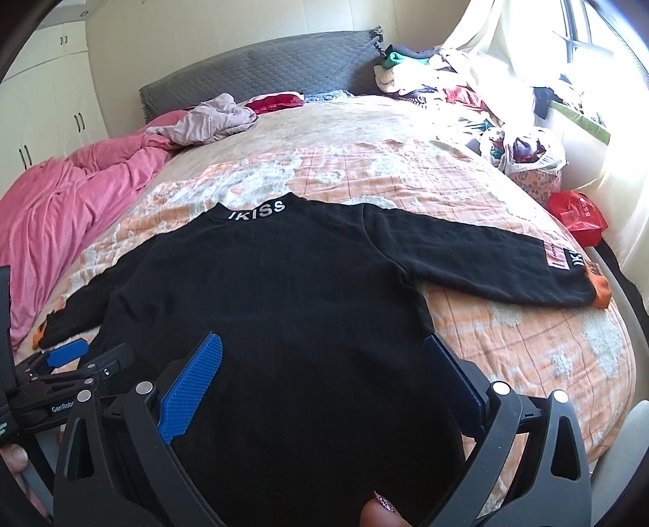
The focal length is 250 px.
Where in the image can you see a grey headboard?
x=260, y=69

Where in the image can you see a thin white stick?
Not found.

